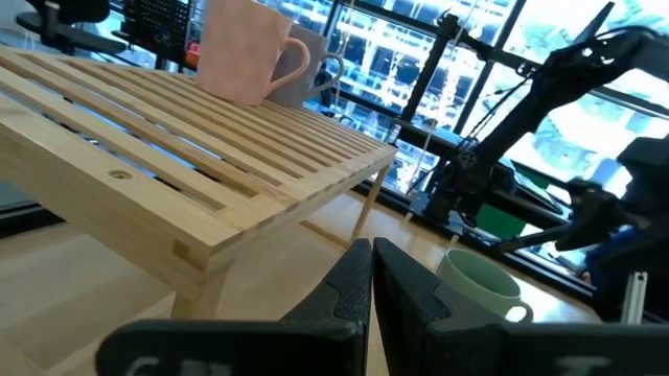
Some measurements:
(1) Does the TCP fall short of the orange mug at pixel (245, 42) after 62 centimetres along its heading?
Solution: no
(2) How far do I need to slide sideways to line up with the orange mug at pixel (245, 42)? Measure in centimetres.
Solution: left by 10.0
